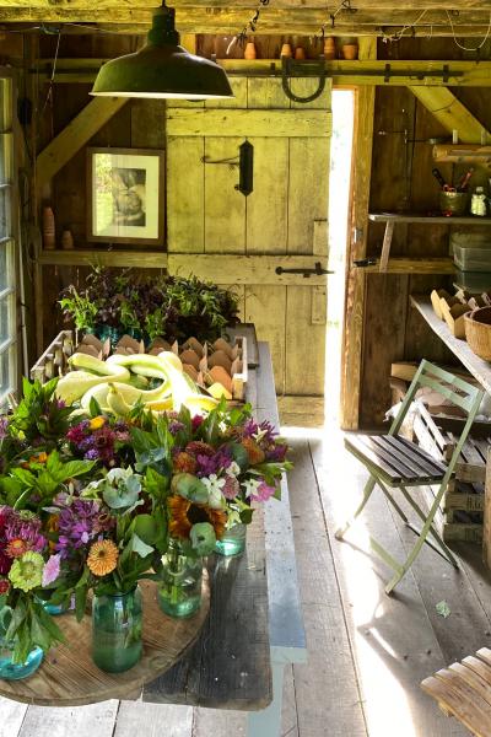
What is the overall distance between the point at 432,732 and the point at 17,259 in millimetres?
4044

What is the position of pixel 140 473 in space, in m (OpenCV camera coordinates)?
(-0.23, 0.23, 2.00)

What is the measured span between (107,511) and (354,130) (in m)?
4.77

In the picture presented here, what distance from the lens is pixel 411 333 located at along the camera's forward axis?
253 inches

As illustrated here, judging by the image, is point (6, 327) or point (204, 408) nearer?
point (204, 408)

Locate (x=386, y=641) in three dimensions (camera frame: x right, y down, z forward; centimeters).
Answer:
(57, 110, 373)

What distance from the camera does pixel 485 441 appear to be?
4.87m

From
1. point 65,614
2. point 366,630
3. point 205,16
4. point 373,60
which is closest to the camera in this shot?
point 65,614

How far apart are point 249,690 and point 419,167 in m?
4.85

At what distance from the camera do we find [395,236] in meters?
6.25

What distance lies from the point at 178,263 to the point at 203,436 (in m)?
4.12

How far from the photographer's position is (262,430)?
2.20 metres

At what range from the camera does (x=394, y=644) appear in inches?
146

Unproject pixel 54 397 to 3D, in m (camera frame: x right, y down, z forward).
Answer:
(-0.47, 0.07, 2.26)

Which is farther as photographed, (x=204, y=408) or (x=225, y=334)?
(x=225, y=334)

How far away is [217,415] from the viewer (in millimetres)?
2117

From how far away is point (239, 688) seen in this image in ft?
6.03

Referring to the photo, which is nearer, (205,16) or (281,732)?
(281,732)

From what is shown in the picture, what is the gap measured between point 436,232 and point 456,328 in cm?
150

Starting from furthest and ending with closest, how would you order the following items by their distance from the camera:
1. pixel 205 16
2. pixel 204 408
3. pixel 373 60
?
1. pixel 373 60
2. pixel 205 16
3. pixel 204 408

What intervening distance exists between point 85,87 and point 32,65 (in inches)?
14.2

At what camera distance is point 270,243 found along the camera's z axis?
6.10m

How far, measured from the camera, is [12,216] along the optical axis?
586 centimetres
